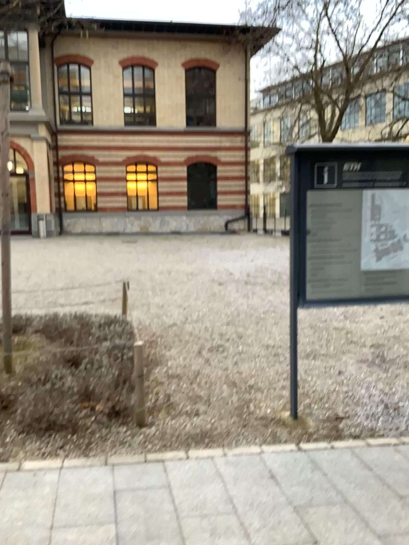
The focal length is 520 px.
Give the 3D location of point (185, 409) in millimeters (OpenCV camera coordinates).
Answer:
(-138, 1028, 3924)

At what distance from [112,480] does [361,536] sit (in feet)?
4.34

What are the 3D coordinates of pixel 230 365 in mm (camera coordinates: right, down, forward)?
(235, 859, 4826)

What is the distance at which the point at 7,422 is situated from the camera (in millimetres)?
3580

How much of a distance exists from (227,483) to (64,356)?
7.41 feet

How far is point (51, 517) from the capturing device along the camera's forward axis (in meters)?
2.53

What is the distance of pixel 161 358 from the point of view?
16.2 feet

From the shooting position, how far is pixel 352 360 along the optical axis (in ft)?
16.1

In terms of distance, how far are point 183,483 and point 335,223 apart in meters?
2.06

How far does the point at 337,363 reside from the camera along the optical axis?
16.0ft

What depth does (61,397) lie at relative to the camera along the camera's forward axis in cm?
387

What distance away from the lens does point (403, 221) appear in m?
3.87

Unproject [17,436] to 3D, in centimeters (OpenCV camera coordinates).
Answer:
(-123, 108, 342)

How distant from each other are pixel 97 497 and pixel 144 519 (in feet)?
1.04

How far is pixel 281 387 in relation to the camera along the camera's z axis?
441cm

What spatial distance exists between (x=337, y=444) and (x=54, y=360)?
2.47 metres

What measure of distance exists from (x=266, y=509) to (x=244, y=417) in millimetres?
1192

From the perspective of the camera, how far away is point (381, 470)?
3.11m

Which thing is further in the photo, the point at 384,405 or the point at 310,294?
the point at 384,405
